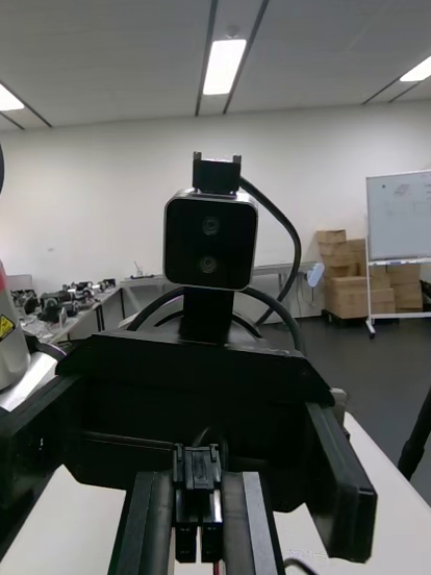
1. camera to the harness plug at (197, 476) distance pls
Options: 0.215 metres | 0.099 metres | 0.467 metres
0.099 metres
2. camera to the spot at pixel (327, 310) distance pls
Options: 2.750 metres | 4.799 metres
4.799 metres
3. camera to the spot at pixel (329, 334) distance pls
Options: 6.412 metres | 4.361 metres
4.361 metres
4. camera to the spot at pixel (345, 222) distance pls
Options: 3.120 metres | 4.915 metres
4.915 metres
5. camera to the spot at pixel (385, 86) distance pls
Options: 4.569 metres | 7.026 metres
4.569 metres
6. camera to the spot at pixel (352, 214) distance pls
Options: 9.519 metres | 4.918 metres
4.918 metres
